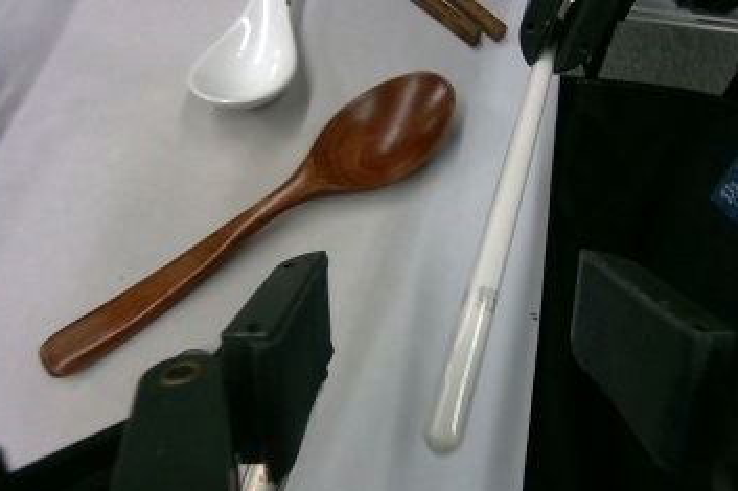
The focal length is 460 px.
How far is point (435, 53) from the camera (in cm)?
21.6
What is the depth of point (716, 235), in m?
0.217
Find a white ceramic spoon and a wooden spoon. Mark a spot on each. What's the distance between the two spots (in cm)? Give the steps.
White ceramic spoon: at (245, 67), depth ≈ 19.4 cm
Wooden spoon: at (381, 134), depth ≈ 17.9 cm
Difference in the image plane ≈ 6.8 cm
Depth difference = 19.4 - 17.9 = 1.5 cm
Distance = √(difference in the image plane² + depth difference²) = √(6.8² + 1.5²) = 7.0 cm
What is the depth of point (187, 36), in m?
0.217
